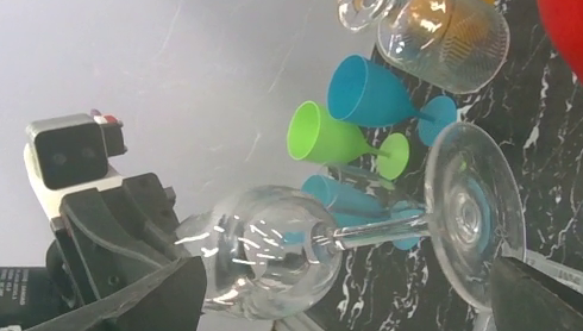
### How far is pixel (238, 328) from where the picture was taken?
38.3 inches

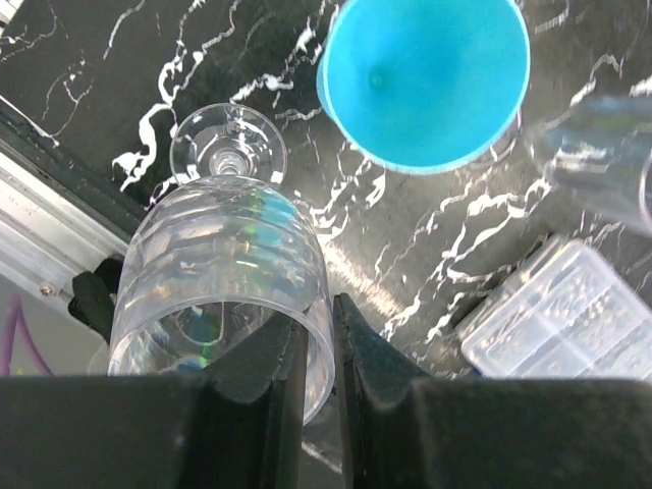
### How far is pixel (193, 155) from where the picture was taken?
13.5 inches

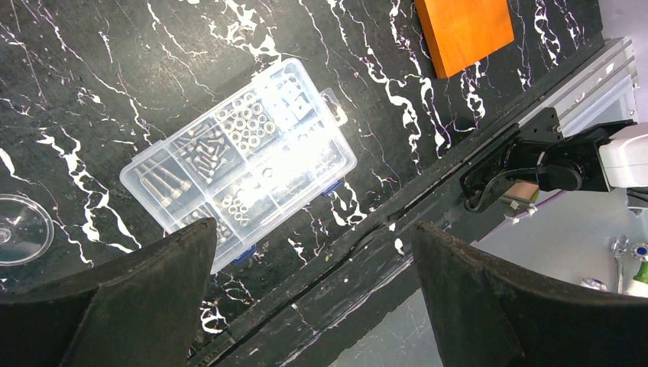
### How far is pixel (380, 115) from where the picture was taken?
16.4 inches

